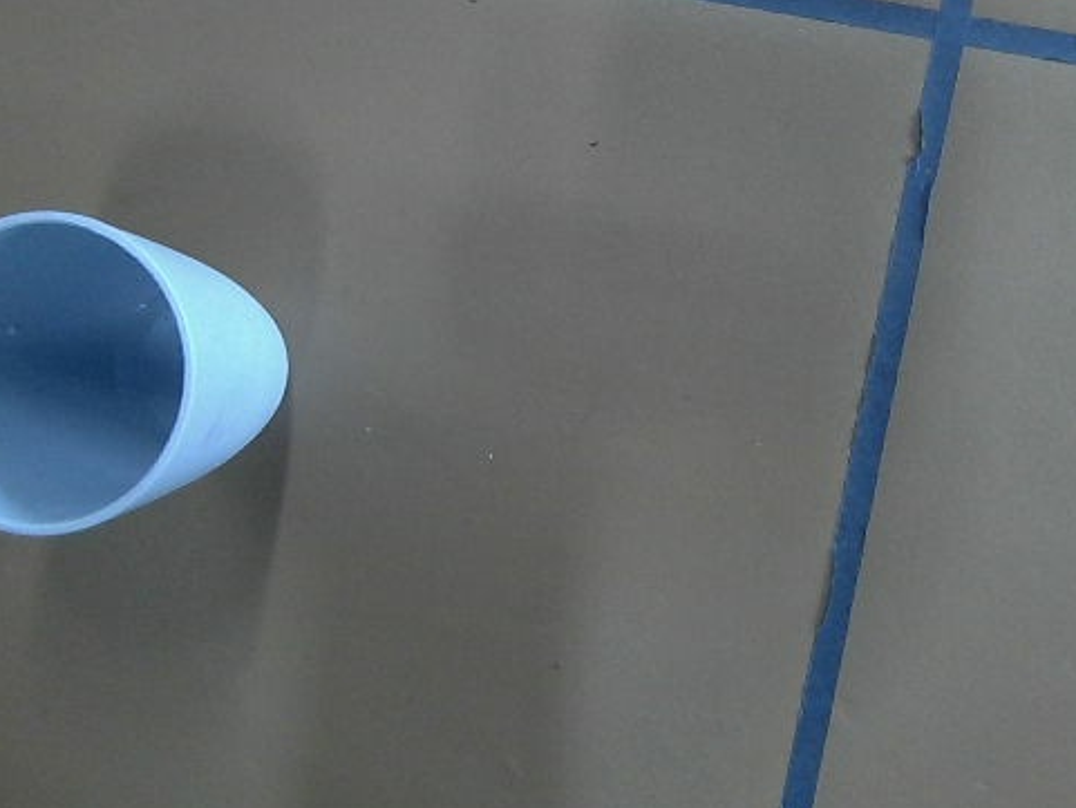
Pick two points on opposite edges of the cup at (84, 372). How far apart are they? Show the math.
Actual span ≈ 7.8 cm
Endpoints: (7, 218), (148, 501)
Span in pixels = sqrt((148 - 7)^2 + (501 - 218)^2) = 316 px
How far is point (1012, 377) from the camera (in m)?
0.337
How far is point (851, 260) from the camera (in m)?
0.341
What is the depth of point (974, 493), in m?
0.336
